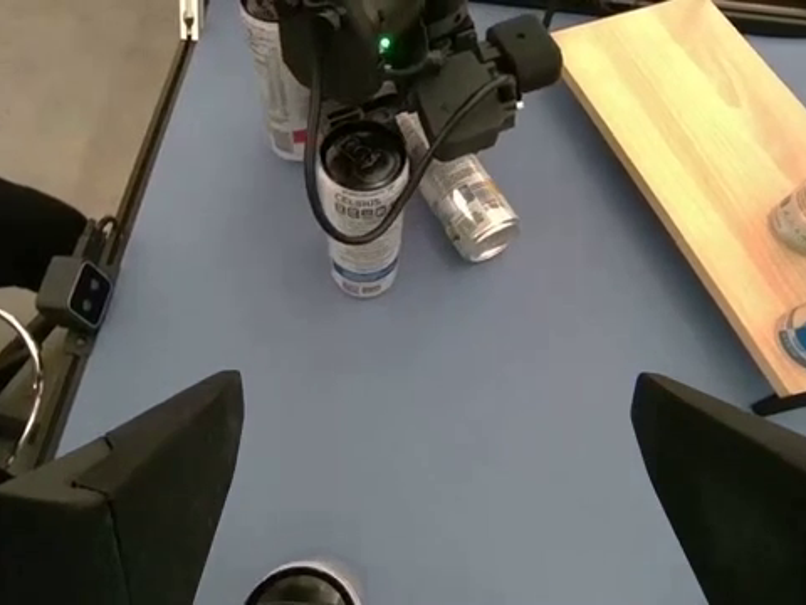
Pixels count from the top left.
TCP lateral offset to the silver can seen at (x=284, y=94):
left 10 centimetres
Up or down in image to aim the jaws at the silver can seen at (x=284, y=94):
up
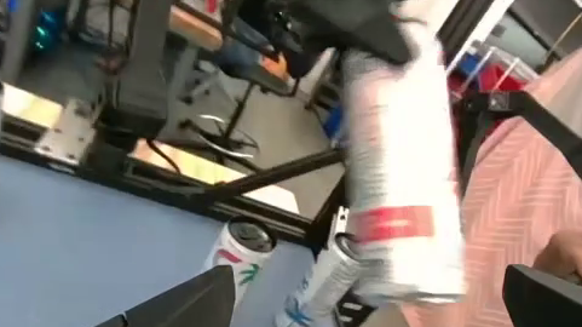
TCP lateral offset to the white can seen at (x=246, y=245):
left 10 centimetres
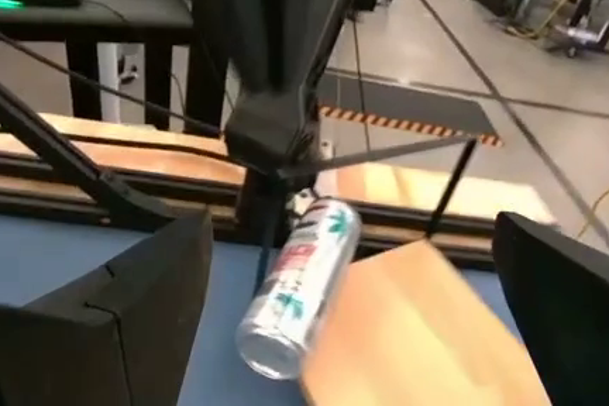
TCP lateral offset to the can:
left 4 centimetres
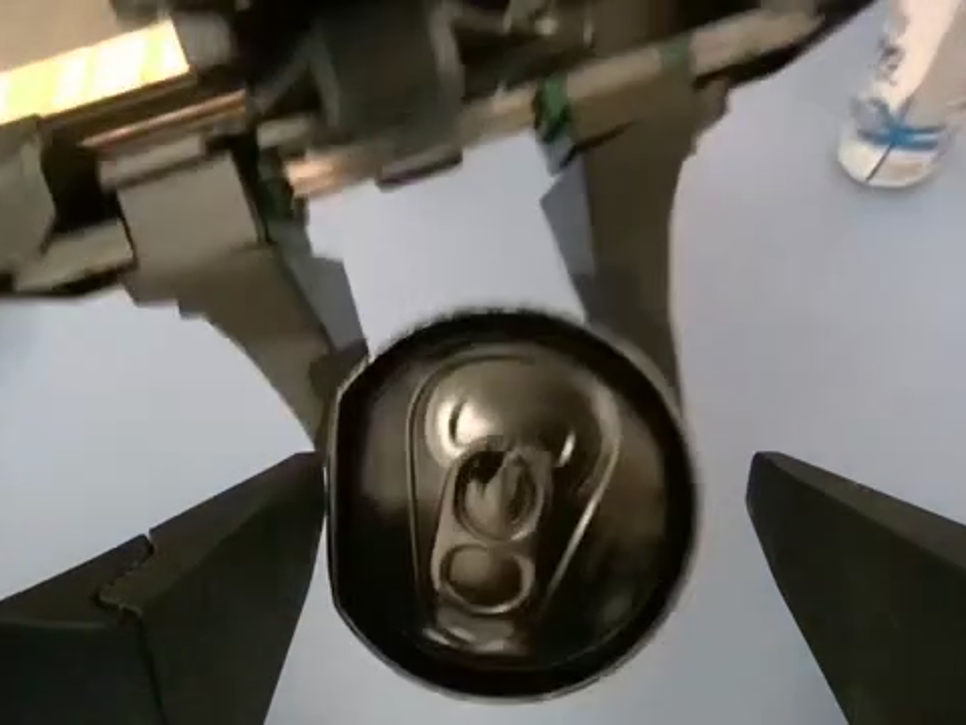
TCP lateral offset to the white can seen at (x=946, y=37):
right 22 centimetres
